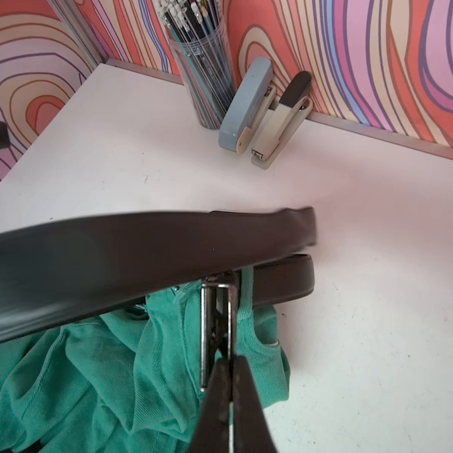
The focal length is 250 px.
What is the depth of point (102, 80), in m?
0.593
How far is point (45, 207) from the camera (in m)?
0.478
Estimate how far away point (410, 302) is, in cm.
31.4
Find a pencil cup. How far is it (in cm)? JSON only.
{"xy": [202, 55], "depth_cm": 36.0}
